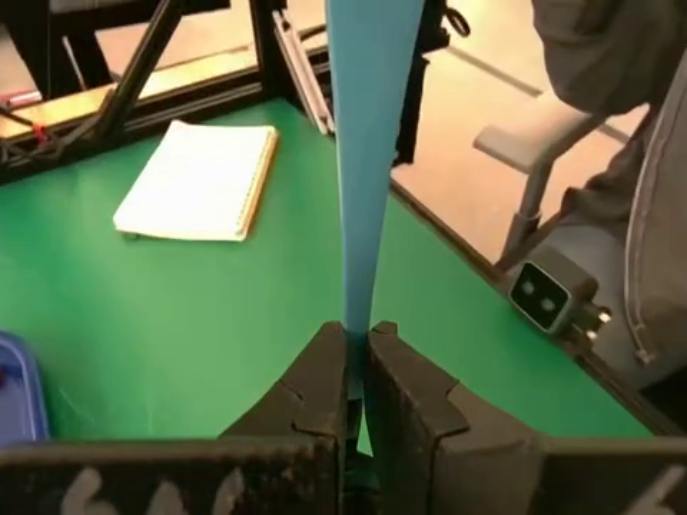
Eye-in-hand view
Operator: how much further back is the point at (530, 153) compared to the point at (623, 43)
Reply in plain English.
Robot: The point at (530, 153) sits deeper in the scene than the point at (623, 43), by 12.0 centimetres.
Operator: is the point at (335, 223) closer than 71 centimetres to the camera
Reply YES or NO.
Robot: YES.
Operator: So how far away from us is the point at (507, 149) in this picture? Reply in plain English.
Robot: Along the camera's viewing axis, the point at (507, 149) is 55.8 centimetres out.
